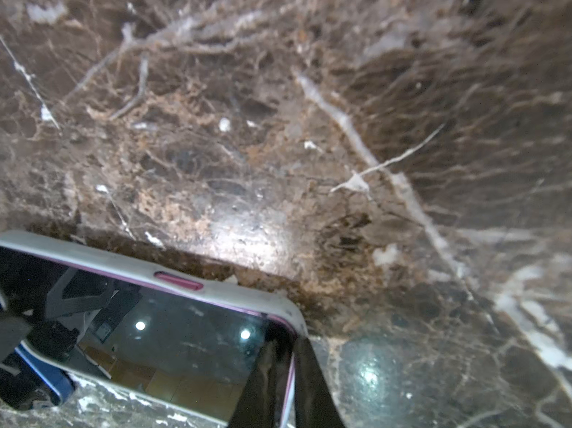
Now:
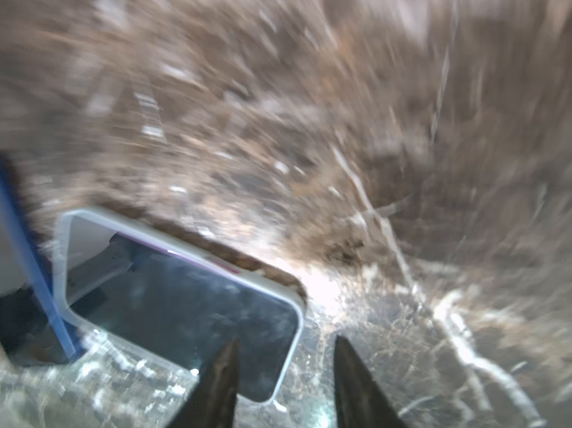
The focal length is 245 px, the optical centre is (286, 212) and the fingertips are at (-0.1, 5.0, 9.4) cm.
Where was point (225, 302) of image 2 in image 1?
[192, 327]
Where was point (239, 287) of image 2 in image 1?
[203, 306]
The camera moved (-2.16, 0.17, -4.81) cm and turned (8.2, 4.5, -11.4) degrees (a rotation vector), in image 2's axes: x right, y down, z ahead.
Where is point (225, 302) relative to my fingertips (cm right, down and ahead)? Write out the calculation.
In image 1: (192, 327)
Lens distortion: small
Corrected for the turn = (192, 327) rotated by (-8.2, -4.5, 11.4) degrees = (133, 352)
Parallax in x = 133 - 225 = -92 px
Pixels from centre = 133 - 286 = -153 px
Depth = (focal length * move right - pixels from centre * move ahead) / parallax = (245 * (-2.16) - (-153) * (-4.81)) / (-92) = (-529.2 - 735.93) / (-92) = -1265.13 / (-92) = 13.8 cm
Right of the camera ≈ -3.4 cm
Down from the camera ≈ 4.7 cm
From the fingertips = (right, down, depth) - fingertips = (-3.4, 4.7, 13.8) - (-0.1, 5.0, 9.4) = (-3.3, -0.3, 4.4) cm
Is that point where the fingertips would close? no
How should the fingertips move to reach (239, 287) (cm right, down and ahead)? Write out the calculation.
In image 1: (203, 306)
Lens distortion: small
Corrected for the turn = (203, 306) rotated by (-8.2, -4.5, 11.4) degrees = (152, 330)
Parallax in x = 152 - 239 = -87 px
Pixels from centre = 152 - 286 = -134 px
Depth = (focal length * move right - pixels from centre * move ahead) / parallax = (245 * (-2.16) - (-134) * (-4.81)) / (-87) = (-529.2 - 644.54) / (-87) = -1173.74 / (-87) = 13.5 cm
Right of the camera ≈ -2.6 cm
Down from the camera ≈ 3.9 cm
From the fingertips = (right, down, depth) - fingertips = (-2.6, 3.9, 13.5) - (-0.1, 5.0, 9.4) = (-2.5, -1.1, 4.1) cm
Is that point where the fingertips would close? no
